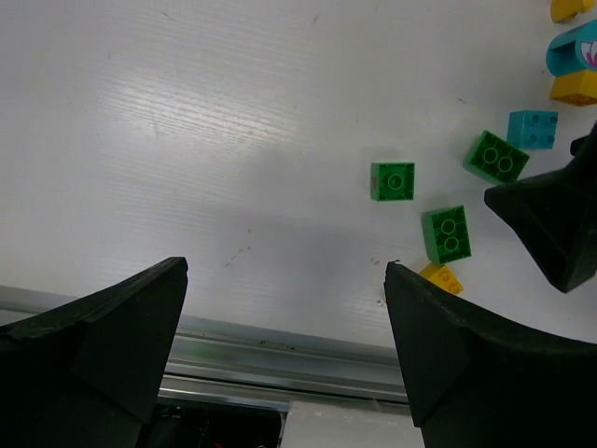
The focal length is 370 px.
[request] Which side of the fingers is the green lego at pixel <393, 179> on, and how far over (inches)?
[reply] Best guess: 3.4 inches right.
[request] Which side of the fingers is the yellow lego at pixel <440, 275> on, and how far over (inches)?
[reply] Best guess: 5.2 inches right.
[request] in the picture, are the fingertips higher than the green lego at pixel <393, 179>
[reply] No.
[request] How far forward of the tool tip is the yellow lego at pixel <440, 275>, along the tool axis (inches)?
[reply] 3.7 inches in the pointing direction.
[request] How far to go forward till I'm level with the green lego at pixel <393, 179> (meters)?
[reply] Approx. 0.148 meters.
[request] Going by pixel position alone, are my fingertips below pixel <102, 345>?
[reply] No.
